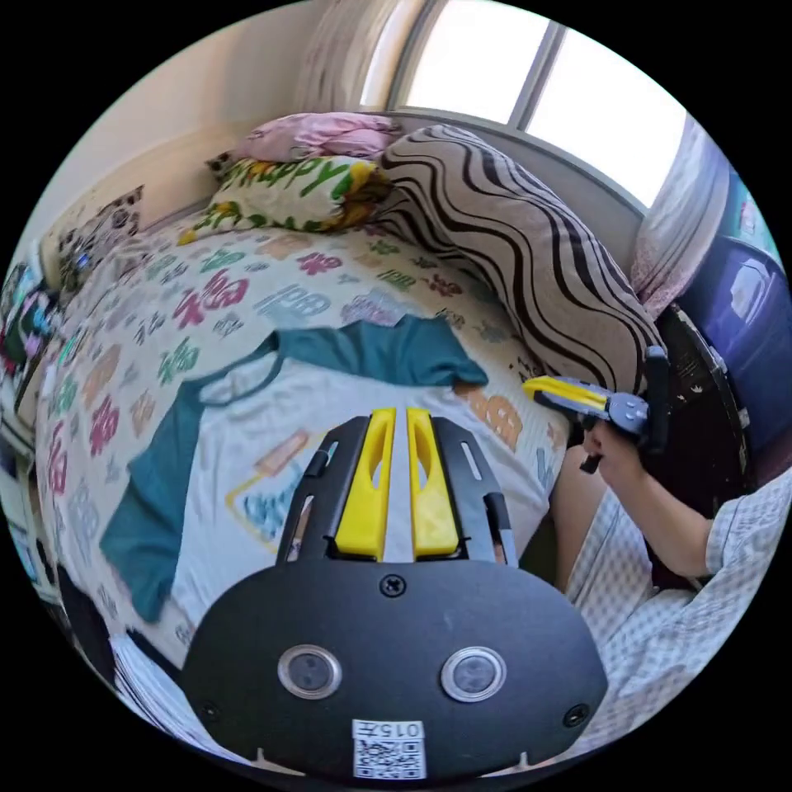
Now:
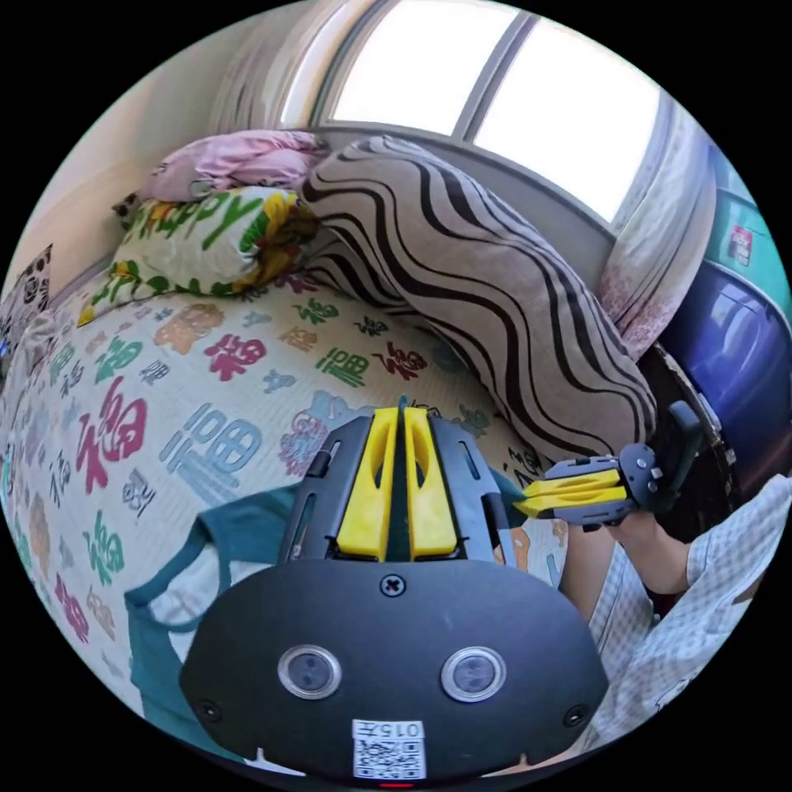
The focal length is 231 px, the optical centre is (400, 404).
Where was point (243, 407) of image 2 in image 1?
[321, 288]
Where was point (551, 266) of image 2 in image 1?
[558, 215]
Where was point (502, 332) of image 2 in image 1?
[511, 254]
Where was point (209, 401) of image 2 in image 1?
[297, 283]
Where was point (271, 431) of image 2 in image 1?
[337, 301]
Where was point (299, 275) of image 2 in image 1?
[373, 226]
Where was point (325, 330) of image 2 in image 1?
[387, 259]
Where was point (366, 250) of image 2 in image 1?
[423, 204]
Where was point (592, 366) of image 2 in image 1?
[590, 290]
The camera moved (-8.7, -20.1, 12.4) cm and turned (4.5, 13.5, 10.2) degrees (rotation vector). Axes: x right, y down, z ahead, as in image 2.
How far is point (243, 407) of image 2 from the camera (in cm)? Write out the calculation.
Match in image 1: (321, 288)
Lens distortion: too large to triangulate
Estimated depth ≈ 33.2 cm
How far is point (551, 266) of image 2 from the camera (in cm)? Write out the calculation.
Match in image 1: (558, 215)
Lens distortion: too large to triangulate
Estimated depth ≈ 33.3 cm
